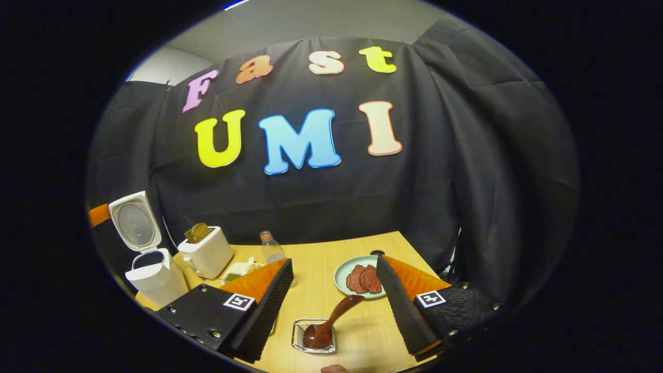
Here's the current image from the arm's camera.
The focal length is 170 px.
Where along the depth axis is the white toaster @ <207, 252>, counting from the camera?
39.7 centimetres
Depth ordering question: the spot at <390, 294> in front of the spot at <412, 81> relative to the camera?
yes
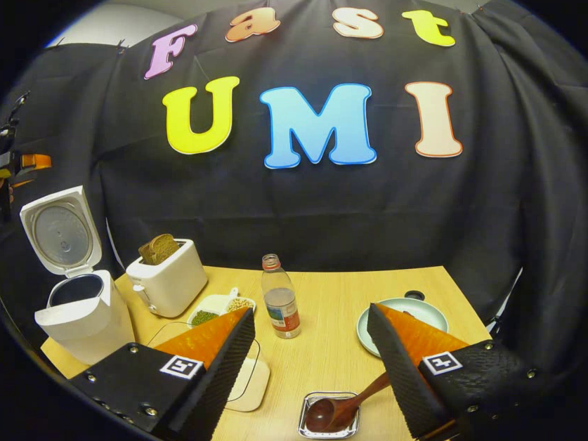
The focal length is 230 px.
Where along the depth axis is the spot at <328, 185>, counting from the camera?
66.9 centimetres
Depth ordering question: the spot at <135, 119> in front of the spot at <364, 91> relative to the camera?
no
